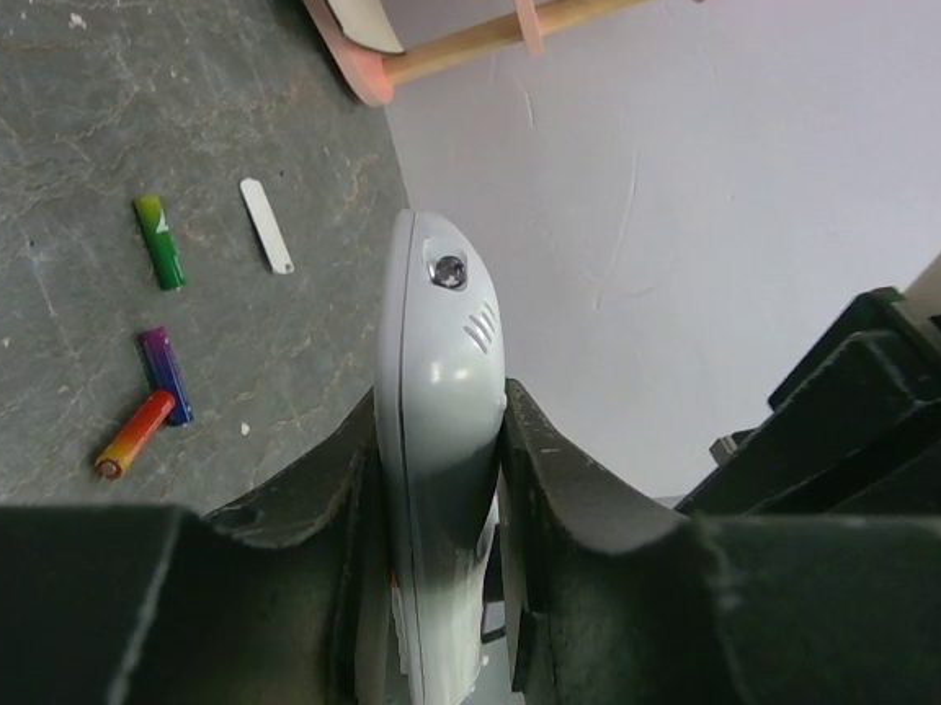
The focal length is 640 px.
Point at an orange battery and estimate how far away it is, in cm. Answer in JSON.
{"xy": [111, 464], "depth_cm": 23.1}
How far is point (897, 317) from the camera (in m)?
0.15
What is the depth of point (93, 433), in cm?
23.6
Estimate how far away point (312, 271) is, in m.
0.46
